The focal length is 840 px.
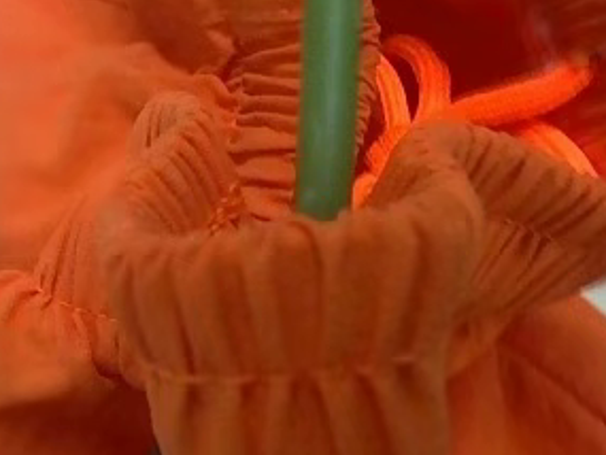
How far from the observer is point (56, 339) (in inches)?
3.65

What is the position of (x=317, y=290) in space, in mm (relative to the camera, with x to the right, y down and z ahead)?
(1, 4, 55)

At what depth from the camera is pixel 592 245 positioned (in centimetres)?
8.3

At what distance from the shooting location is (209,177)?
2.99 inches

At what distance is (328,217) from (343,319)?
12 mm

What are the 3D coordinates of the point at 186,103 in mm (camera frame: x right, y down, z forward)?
(-11, -12, 82)

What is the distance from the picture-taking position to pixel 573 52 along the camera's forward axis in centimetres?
10.7

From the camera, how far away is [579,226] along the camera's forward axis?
80 millimetres

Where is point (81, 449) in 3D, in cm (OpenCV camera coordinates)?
(-2.6, 2.6, 9.6)

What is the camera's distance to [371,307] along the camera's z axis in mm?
57

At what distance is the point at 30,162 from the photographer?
117mm

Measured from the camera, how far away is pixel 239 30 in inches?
3.79

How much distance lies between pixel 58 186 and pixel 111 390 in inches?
1.42

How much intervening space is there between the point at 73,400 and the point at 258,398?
4.0cm

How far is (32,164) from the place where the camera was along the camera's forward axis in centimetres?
11.7
